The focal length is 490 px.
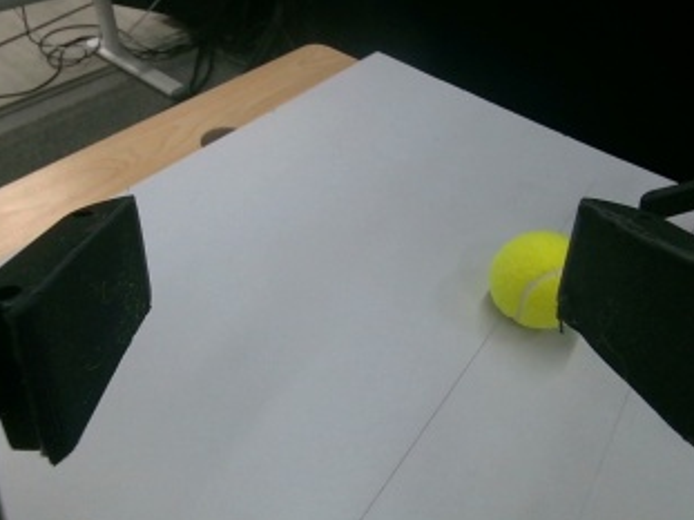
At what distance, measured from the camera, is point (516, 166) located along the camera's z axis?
49.3 cm

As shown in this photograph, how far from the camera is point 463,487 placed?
27.0 cm

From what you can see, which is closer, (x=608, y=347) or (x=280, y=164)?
(x=608, y=347)

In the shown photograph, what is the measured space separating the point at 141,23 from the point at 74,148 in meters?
0.92

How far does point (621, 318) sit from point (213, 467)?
0.23m

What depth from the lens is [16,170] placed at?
1373 millimetres

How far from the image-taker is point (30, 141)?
147.0cm

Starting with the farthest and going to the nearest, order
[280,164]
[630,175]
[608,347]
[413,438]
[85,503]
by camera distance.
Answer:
[630,175] > [280,164] > [413,438] > [85,503] > [608,347]

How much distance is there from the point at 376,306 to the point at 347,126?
0.23 meters

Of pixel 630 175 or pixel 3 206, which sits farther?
pixel 630 175

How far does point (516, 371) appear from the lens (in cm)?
32.7

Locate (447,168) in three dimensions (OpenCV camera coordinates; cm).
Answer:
(9.7, -8.9, 47.6)

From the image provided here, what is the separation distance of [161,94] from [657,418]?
1807 millimetres

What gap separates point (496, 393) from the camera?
0.31 metres

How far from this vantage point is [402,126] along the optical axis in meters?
0.52

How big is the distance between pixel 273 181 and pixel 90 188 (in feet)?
0.55

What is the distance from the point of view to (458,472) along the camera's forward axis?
0.28 m

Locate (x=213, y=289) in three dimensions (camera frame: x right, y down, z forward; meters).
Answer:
(-0.095, 0.021, 0.339)

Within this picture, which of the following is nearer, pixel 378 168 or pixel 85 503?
pixel 85 503

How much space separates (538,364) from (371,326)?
0.380ft

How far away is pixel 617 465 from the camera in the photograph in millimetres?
292

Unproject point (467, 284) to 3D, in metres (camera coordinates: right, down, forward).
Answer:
(0.092, 0.019, 0.374)

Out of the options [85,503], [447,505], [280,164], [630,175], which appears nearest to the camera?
[85,503]
